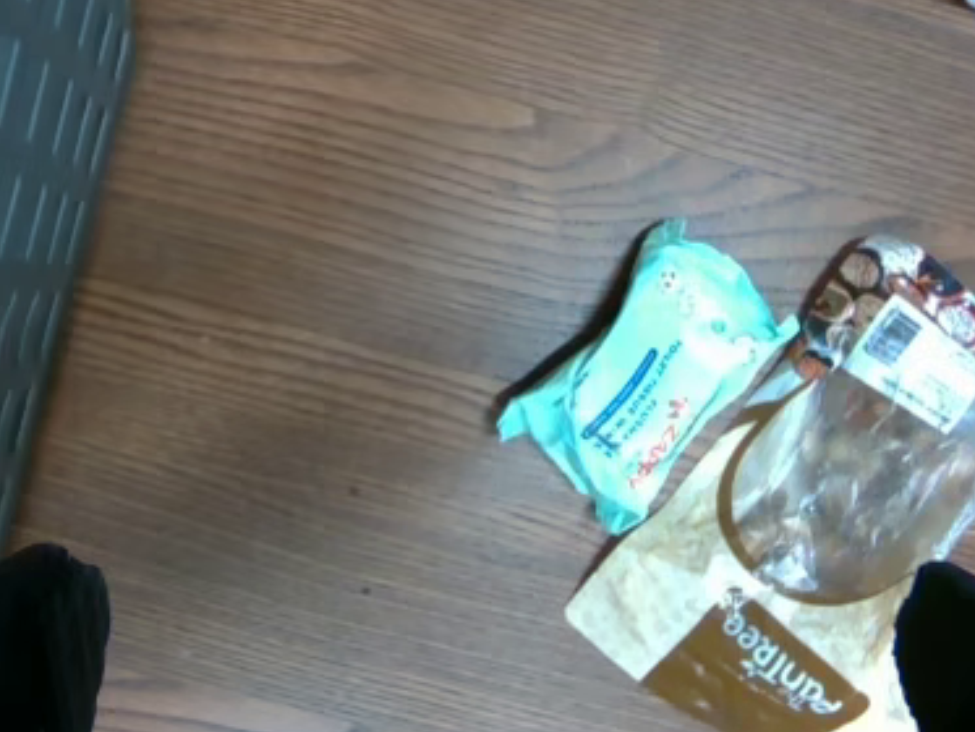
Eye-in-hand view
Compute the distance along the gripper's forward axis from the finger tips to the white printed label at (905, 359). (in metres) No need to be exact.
0.24 m
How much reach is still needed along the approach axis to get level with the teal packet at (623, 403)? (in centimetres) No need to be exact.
23 cm
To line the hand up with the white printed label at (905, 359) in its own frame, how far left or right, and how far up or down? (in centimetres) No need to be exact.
17 cm right / 11 cm down
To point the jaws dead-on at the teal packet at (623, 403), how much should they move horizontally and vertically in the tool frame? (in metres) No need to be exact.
0.05 m right / 0.12 m down
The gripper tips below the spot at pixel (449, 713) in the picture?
no
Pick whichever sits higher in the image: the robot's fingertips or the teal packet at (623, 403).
the teal packet at (623, 403)
